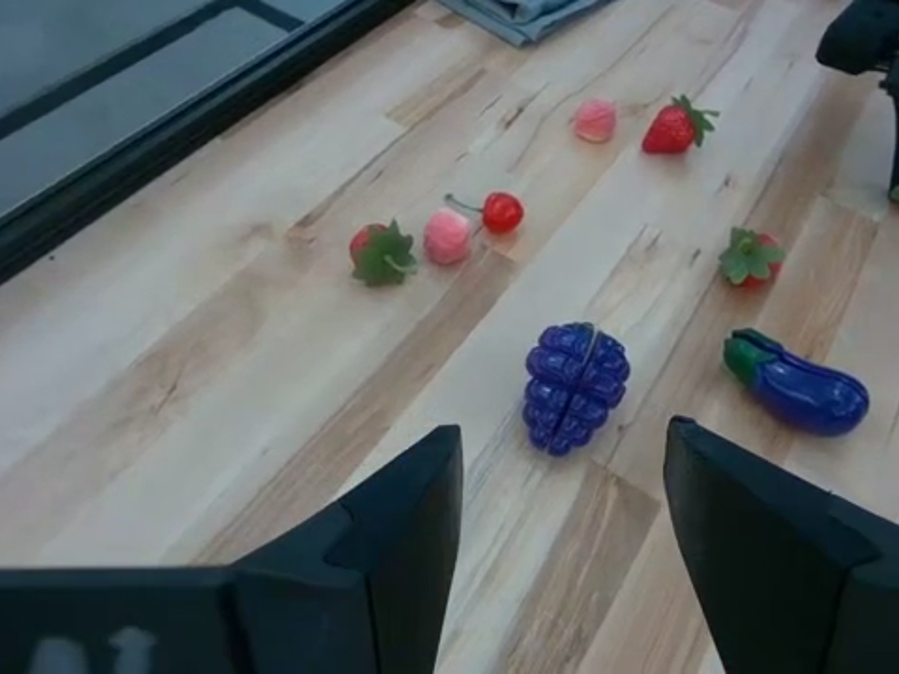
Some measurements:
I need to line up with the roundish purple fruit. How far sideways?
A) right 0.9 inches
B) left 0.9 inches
A

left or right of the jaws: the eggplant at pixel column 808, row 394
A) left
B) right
B

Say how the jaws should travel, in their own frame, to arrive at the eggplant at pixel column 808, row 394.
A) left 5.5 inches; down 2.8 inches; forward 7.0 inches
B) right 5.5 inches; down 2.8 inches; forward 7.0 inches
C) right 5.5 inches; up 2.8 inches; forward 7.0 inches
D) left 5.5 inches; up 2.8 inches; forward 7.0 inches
B

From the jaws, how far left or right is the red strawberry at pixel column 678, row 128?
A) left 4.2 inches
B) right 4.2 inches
B

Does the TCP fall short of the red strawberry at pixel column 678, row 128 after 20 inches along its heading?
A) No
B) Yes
A

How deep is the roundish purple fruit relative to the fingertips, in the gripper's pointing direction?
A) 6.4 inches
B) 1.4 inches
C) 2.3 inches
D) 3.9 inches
A

